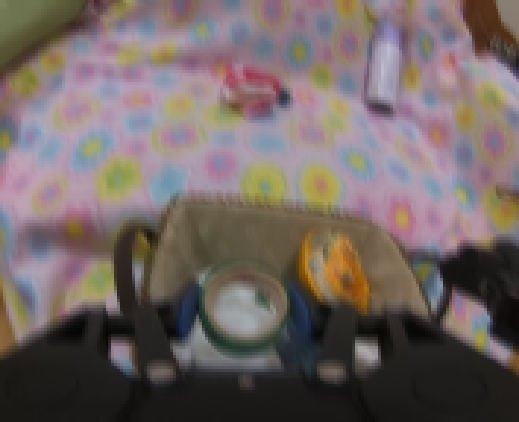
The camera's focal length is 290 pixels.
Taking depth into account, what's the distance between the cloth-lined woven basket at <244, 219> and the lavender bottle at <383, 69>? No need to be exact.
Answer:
approximately 0.44 meters
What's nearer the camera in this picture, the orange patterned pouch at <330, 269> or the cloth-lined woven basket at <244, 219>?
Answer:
the orange patterned pouch
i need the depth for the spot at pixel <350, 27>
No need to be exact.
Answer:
approximately 0.48 meters
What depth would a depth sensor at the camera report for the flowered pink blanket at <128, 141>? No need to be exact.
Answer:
approximately 0.31 meters
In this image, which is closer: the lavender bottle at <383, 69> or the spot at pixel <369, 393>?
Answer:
the spot at pixel <369, 393>
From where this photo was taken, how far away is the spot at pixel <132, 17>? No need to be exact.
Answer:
approximately 0.44 meters
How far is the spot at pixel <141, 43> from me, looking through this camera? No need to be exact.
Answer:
approximately 0.46 meters
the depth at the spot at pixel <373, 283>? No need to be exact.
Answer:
approximately 0.28 meters
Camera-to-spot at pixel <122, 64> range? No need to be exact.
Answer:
approximately 0.43 meters
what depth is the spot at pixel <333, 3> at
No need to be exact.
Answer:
approximately 0.45 meters
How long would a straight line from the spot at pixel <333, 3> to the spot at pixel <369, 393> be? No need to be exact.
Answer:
approximately 0.62 meters
